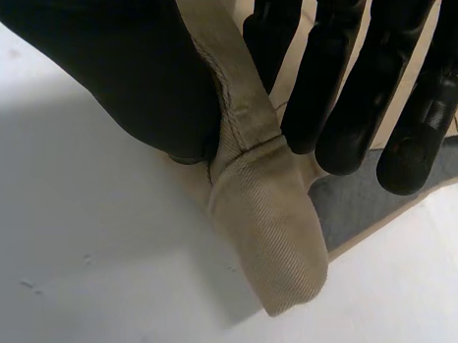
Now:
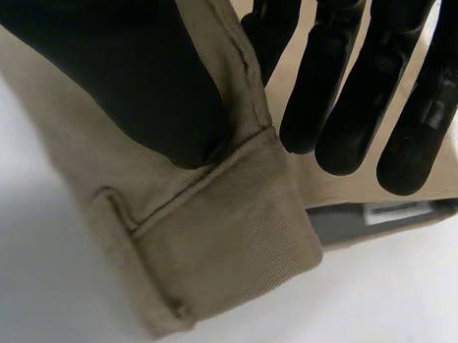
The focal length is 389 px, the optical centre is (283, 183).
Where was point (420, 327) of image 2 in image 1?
out of view
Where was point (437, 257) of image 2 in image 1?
out of view
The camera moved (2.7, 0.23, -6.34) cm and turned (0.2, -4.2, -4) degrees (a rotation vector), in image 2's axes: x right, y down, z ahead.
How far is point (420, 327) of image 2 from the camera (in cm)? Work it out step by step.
Same point in image 1: out of view, so can't triangulate
Estimated depth: about 28.0 cm
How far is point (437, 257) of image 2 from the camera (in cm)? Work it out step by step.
Same point in image 1: out of view, so can't triangulate
Estimated depth: about 31.3 cm
